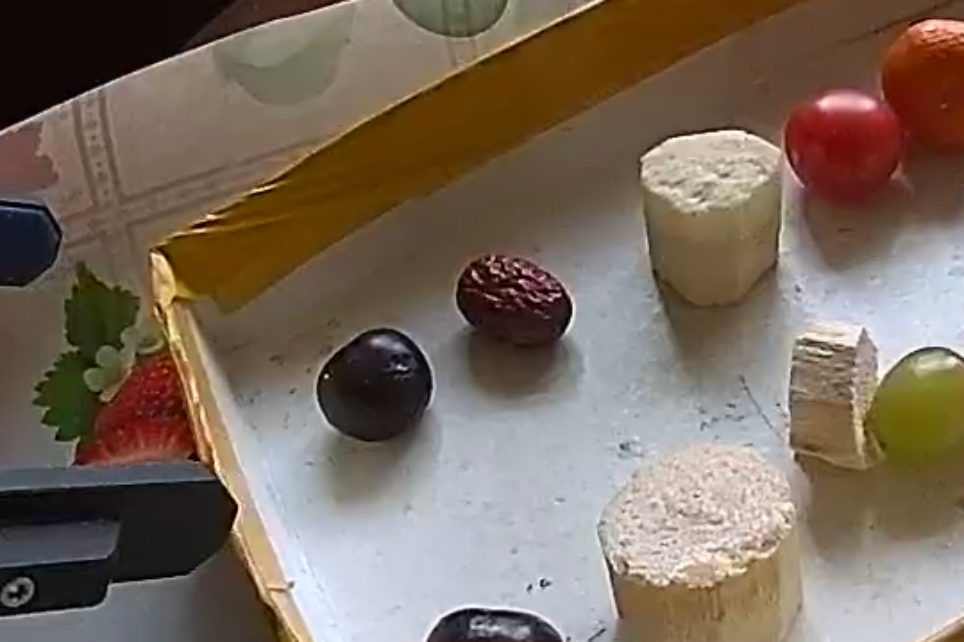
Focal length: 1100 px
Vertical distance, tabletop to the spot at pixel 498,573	0 cm
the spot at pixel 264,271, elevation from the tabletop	2 cm
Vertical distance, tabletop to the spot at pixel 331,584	0 cm
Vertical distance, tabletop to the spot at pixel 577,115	2 cm
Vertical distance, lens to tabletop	20 cm
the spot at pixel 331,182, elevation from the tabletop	3 cm
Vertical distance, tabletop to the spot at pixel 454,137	3 cm
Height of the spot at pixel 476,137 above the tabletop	3 cm
